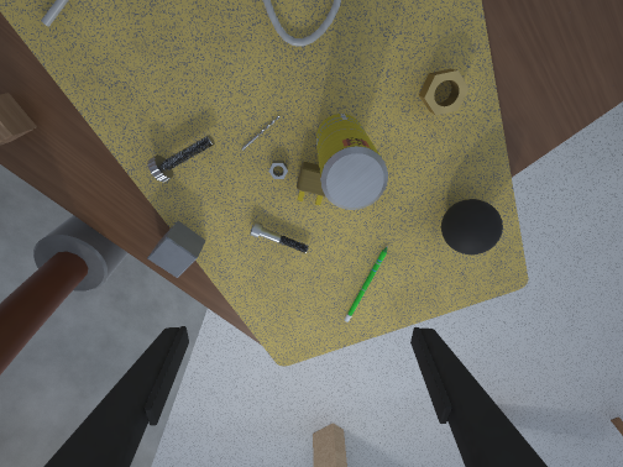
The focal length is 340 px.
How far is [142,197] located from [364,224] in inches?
10.93

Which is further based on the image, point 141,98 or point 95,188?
point 95,188

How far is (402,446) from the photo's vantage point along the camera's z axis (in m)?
2.012

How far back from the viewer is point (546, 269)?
136.1 cm

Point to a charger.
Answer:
(309, 182)

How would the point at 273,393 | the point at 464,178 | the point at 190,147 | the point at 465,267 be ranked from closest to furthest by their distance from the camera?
the point at 190,147 < the point at 464,178 < the point at 465,267 < the point at 273,393

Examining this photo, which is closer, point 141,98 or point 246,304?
point 141,98

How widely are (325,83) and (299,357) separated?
422 mm

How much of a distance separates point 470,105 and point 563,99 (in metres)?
0.102

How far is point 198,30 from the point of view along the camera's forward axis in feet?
1.063

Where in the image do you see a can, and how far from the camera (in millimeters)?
(349, 163), 255 millimeters

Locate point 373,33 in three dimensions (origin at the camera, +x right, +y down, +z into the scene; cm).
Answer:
(6.1, -19.5, 32.8)

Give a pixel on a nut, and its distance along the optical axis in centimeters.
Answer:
(278,174), 39.4 centimeters

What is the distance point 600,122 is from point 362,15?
1.155 metres

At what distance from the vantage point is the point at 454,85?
345 millimetres

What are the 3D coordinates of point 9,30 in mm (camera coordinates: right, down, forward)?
(-290, -195, 324)

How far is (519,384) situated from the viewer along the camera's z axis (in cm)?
173.4

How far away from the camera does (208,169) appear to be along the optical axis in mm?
394

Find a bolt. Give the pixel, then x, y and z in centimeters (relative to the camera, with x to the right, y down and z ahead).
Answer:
(166, 166), at (-16.1, -7.4, 37.2)

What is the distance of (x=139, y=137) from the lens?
374 mm

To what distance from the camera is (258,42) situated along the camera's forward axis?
330 millimetres

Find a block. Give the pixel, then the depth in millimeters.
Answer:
[177, 250], 399 millimeters
